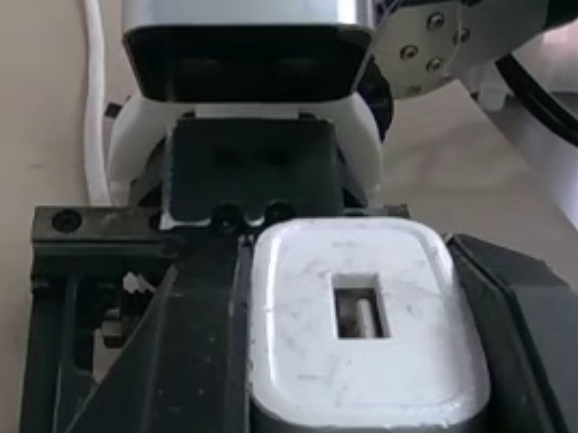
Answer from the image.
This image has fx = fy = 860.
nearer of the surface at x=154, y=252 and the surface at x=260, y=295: The surface at x=260, y=295
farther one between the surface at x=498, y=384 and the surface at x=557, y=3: The surface at x=557, y=3
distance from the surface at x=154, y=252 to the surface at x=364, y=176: 5 cm
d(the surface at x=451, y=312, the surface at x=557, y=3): 22 cm
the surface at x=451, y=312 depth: 9 cm
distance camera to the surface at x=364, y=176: 20 cm
